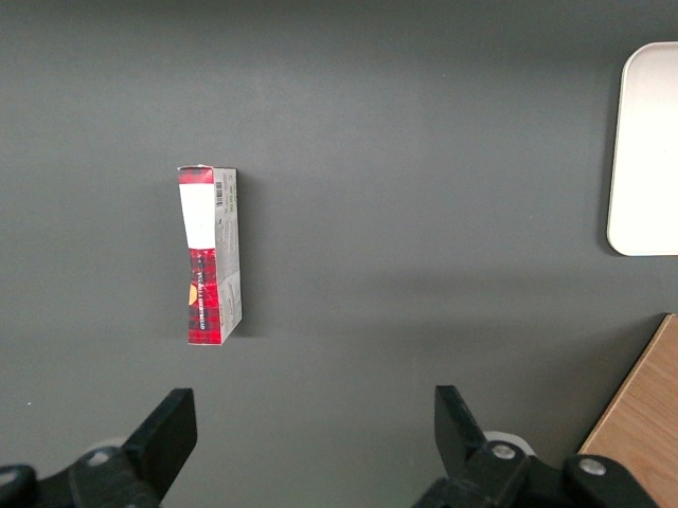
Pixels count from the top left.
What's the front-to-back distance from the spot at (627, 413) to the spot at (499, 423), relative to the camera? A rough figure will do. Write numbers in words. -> eighty-two millimetres
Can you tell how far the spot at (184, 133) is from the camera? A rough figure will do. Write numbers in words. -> five hundred nineteen millimetres
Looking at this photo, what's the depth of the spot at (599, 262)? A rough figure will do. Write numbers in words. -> five hundred fifty-four millimetres
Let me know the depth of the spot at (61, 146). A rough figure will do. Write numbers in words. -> five hundred twenty-two millimetres
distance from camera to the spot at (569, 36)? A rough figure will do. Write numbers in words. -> five hundred millimetres
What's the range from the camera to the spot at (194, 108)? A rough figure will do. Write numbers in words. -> five hundred fourteen millimetres
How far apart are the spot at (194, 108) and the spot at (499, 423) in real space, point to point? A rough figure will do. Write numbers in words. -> six hundred twenty-four millimetres
